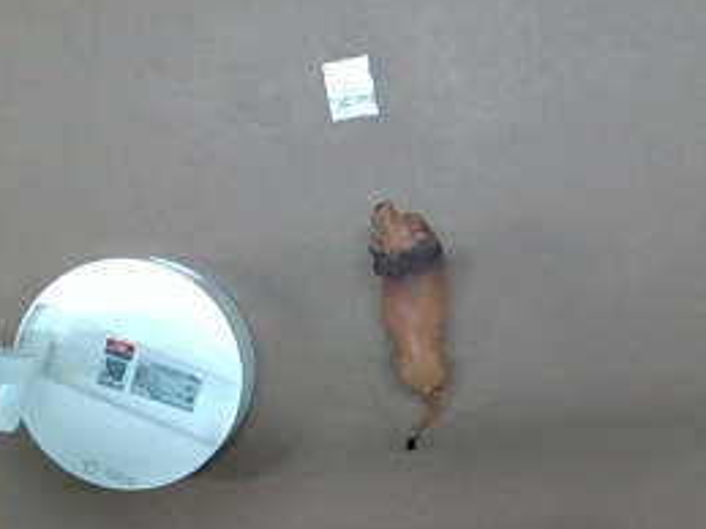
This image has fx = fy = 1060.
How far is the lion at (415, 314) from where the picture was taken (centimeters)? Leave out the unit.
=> 50.0
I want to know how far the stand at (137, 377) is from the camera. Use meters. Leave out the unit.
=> 0.532
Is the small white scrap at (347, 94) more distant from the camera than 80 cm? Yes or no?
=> No.
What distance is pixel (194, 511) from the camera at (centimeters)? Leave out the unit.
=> 56.2
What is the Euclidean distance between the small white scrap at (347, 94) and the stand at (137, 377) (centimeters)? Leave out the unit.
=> 17.9
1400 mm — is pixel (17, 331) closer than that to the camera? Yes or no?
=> Yes.
